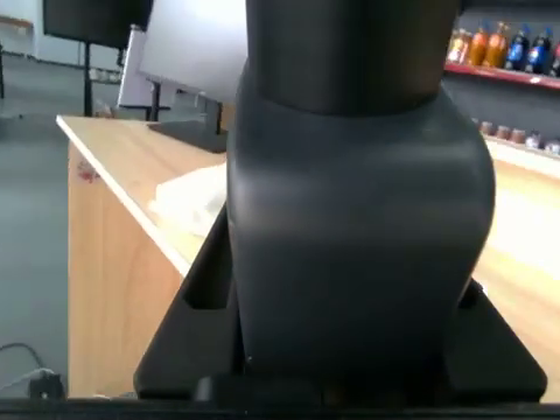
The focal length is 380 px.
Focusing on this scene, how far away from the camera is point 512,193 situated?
626mm

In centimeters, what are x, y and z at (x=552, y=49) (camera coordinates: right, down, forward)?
(128.9, -76.0, 176.6)

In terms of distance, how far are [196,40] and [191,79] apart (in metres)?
0.110

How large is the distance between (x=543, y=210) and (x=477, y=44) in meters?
1.759

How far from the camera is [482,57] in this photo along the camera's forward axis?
2.004 m

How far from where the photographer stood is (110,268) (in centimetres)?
114.0

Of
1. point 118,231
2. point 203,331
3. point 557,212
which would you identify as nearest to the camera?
point 203,331

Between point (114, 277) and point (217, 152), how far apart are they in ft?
1.762

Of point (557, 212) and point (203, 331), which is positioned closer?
point (203, 331)

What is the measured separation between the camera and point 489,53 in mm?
1961

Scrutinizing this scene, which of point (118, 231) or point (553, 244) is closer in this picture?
point (553, 244)

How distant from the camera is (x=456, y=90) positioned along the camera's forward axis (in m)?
2.221

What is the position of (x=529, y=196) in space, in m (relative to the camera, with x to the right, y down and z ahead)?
(0.404, -0.022, 0.607)

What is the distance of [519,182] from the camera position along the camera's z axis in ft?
2.017

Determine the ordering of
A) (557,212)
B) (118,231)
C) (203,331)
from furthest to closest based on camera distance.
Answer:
(118,231) → (557,212) → (203,331)

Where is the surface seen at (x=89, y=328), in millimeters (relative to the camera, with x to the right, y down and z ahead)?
(-578, 360, 1180)

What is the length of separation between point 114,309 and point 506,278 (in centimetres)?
108.3

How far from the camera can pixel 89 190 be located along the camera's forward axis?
1022 mm

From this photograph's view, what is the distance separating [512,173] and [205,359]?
0.684 meters

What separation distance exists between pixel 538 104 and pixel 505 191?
5.316 feet

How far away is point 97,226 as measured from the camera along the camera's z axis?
1.072 meters

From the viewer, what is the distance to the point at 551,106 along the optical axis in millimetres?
1830
